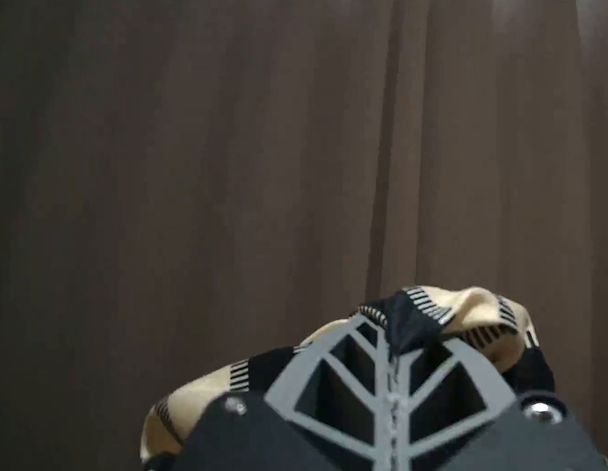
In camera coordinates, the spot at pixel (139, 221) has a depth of 0.863 metres.
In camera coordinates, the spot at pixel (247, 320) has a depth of 0.842 metres.
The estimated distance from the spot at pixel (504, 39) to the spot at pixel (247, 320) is 0.845 metres.
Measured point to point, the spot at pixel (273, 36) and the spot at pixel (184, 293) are 0.551 metres apart.
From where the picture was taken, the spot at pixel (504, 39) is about 0.932 metres away.
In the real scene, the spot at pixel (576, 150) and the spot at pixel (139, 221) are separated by 0.909 metres, point to point.
